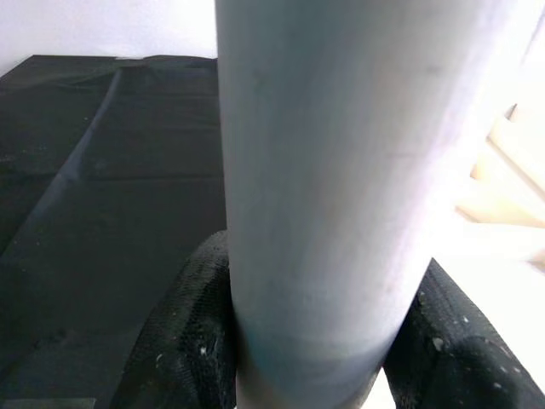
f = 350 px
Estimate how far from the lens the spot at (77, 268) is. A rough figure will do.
0.23 metres
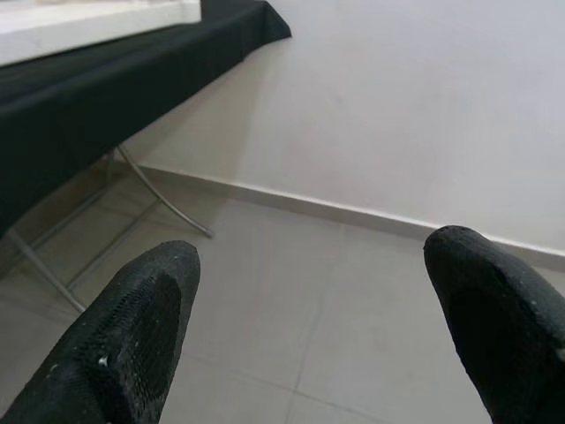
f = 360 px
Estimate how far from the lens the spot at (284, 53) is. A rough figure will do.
1.01 metres
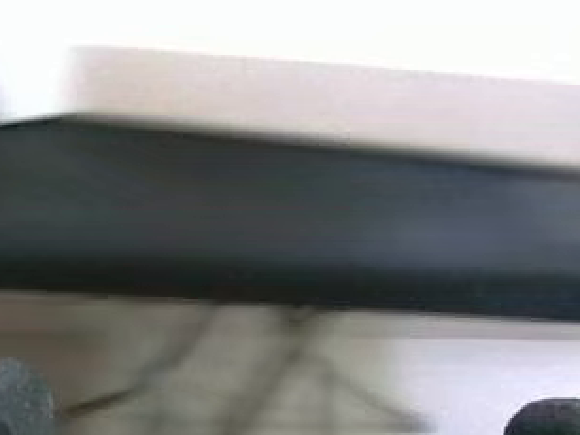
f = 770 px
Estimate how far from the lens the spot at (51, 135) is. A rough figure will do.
0.34 metres
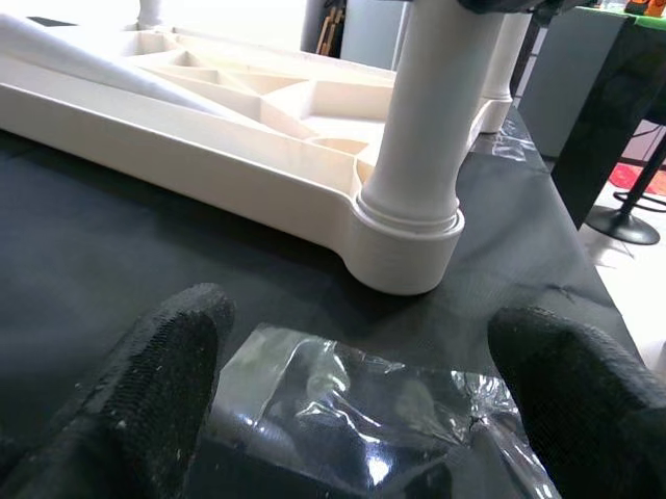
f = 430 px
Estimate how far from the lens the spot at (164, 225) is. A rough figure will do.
0.24 metres
